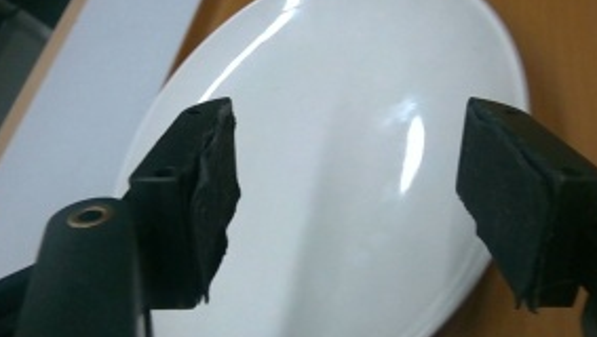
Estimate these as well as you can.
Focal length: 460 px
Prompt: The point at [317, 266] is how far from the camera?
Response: Maybe 7.2 inches.

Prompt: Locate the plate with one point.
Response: [347, 110]

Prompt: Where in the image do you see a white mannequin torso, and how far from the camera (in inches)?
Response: No white mannequin torso in view, so I can't say.

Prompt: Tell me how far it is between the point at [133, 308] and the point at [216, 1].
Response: About 11.4 inches.

